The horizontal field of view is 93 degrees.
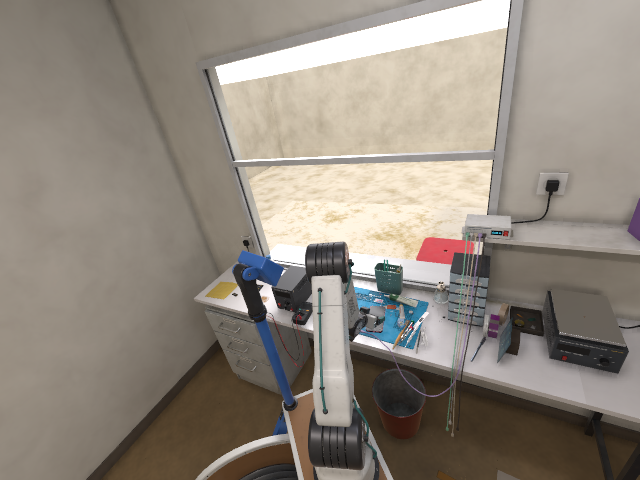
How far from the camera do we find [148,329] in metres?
1.919

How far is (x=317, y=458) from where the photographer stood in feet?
2.297

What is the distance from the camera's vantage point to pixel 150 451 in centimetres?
183.0

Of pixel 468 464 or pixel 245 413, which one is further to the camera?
pixel 245 413

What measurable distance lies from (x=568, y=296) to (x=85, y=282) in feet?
7.362

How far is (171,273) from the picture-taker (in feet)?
6.646

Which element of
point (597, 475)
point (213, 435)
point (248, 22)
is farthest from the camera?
point (213, 435)

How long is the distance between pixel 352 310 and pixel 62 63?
1745 mm

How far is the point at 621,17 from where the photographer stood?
825 mm

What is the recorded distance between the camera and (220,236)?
2.154 meters

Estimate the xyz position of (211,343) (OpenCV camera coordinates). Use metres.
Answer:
(-0.861, 0.822, 2.395)

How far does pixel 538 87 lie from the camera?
975mm

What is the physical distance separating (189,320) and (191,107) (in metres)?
1.435

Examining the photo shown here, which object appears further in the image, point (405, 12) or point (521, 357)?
point (521, 357)

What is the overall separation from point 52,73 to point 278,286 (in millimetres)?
1440

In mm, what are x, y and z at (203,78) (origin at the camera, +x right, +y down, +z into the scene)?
(-583, -808, 1509)

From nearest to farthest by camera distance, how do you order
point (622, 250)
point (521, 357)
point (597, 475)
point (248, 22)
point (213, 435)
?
point (622, 250)
point (521, 357)
point (248, 22)
point (597, 475)
point (213, 435)

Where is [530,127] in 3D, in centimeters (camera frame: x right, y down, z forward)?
(72.4, -38.7, 103.7)

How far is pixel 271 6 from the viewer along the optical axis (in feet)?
3.995

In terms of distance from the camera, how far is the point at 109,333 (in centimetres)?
171.4

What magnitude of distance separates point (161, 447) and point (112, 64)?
7.263 ft

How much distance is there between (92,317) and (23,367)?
12.73 inches

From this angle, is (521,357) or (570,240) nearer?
(570,240)
